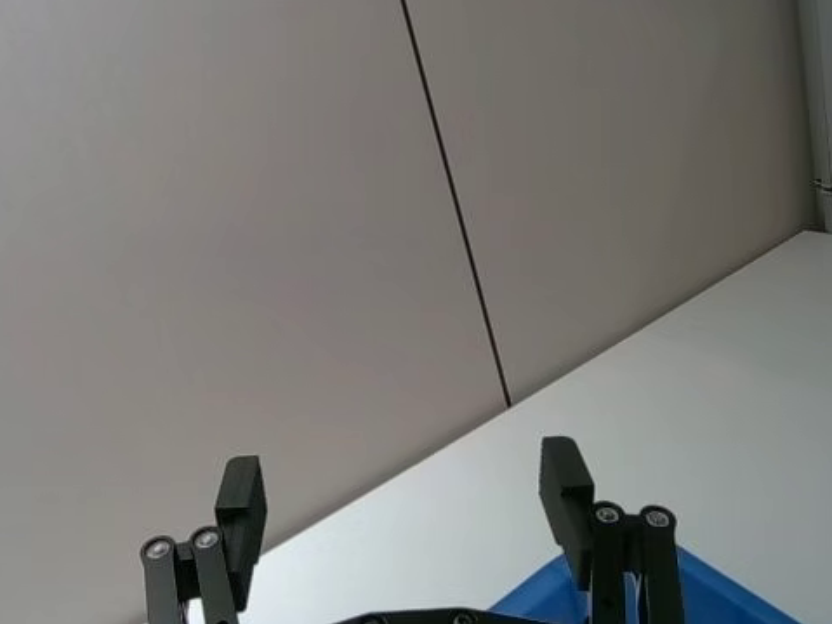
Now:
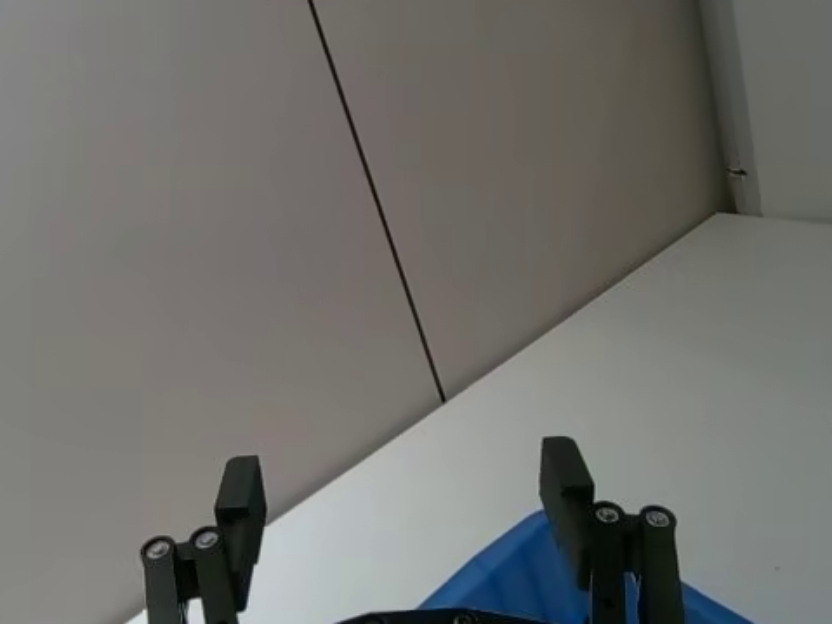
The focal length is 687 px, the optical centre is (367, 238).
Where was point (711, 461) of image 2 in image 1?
[793, 489]
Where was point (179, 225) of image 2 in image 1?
[259, 214]
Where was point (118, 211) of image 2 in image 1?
[202, 197]
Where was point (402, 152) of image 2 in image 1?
[481, 152]
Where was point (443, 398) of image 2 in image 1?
[509, 403]
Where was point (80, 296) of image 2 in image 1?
[161, 278]
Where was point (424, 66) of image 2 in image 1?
[509, 67]
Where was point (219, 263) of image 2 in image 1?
[295, 254]
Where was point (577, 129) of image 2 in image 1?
[661, 137]
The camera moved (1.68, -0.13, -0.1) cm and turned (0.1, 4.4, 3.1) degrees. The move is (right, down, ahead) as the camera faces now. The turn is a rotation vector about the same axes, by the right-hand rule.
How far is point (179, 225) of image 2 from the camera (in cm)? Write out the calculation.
Match in image 1: (259, 214)
Lens distortion: small
With the camera's turn undone = (259, 214) rotated by (-0.1, -4.4, -3.1) degrees = (203, 222)
Shift in x = 203 - 179 = 24 px
Pixels from centre = 203 - 367 = -164 px
Depth = (focal length * move right - pixels from centre * move ahead) / shift = (687 * 1.68 - (-164) * (-0.1)) / 24 = (1154.16 - 16.4) / 24 = 1137.76 / 24 = 47.4 cm
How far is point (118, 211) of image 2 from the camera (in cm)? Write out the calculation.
Match in image 1: (202, 197)
Lens distortion: small
With the camera's turn undone = (202, 197) rotated by (-0.1, -4.4, -3.1) degrees = (143, 208)
Shift in x = 143 - 118 = 25 px
Pixels from centre = 143 - 367 = -224 px
Depth = (focal length * move right - pixels from centre * move ahead) / shift = (687 * 1.68 - (-224) * (-0.1)) / 25 = (1154.16 - 22.4) / 25 = 1131.76 / 25 = 45.3 cm
